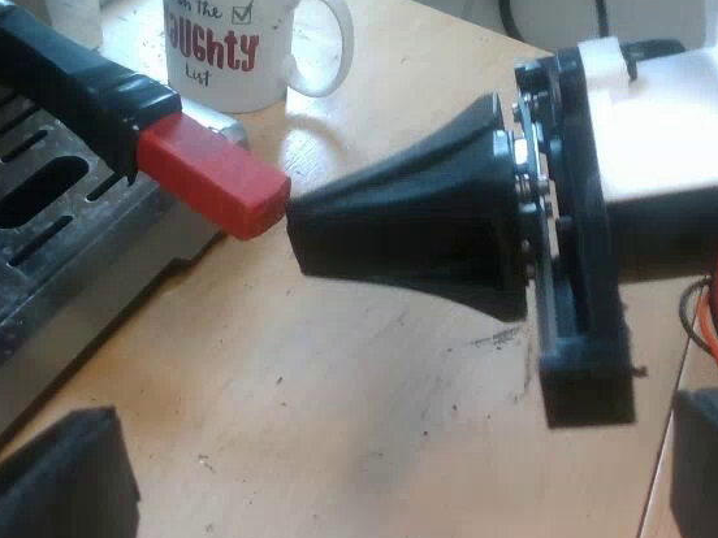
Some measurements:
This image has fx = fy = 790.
what is distance of the surface at 26,363 to the camera
I need it in centimeters. A rough figure will do.
Answer:
32 cm
Give the 3D distance separating the surface at 26,363 and the surface at 604,128. I need it in centimeters. A rough figure will do.
Answer:
24 cm
Say the depth of the surface at 470,200. I need it in centimeters. A rough figure will do.
Answer:
21 cm
